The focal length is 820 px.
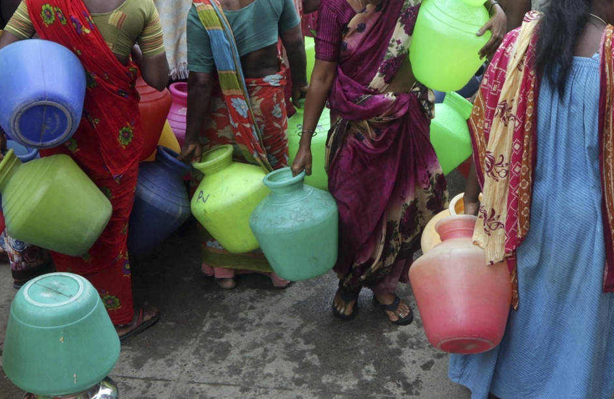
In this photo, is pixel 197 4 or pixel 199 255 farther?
pixel 199 255

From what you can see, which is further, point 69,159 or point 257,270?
point 257,270

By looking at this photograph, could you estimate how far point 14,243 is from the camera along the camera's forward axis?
3879mm

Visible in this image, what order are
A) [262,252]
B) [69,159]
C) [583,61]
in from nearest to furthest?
[583,61] → [69,159] → [262,252]

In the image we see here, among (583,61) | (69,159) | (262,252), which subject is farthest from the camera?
(262,252)

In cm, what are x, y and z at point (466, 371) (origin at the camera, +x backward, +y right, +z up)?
(-307, 60, -64)

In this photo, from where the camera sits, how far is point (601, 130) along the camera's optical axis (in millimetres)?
2524

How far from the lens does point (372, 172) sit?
3.48m

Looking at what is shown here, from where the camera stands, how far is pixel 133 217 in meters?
3.73

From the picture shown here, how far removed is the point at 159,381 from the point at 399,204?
48.1 inches

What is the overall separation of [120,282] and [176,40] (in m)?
1.50

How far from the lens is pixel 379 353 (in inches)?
138

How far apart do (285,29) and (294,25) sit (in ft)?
0.16

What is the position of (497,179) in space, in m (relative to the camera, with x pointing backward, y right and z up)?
(-2.69, 0.64, 0.07)

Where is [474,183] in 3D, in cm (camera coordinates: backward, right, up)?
(-297, 62, 6)

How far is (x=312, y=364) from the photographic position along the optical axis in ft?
11.3

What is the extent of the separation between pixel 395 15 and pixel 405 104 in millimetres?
378

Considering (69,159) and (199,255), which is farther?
(199,255)

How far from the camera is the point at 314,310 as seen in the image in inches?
150

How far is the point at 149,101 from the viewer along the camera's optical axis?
3475 mm

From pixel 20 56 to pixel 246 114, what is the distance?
985mm

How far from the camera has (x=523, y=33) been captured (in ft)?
8.54

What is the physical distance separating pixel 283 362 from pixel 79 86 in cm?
138
